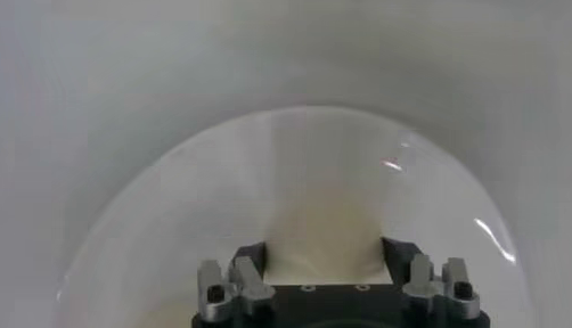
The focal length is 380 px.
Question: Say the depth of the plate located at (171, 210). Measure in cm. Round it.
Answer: Maybe 24 cm.

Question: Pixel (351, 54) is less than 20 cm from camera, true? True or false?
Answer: False.

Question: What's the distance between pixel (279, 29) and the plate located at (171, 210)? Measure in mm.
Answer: Looks like 140 mm.

